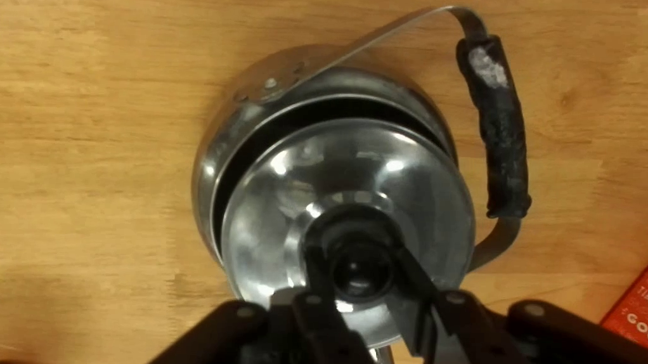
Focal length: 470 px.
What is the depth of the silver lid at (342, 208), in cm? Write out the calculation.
Physical span ~ 9.2 cm
Edge pixels: (223, 220), (469, 196)
Span in pixels = sqrt((469 - 223)**2 + (220 - 196)**2) = 247 px
Depth = focal length * physical span / span in pixels = 470 * 9.2 / 247 = 17.5 cm
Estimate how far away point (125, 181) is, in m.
0.248
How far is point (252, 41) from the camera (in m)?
0.218
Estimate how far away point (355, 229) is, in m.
0.159
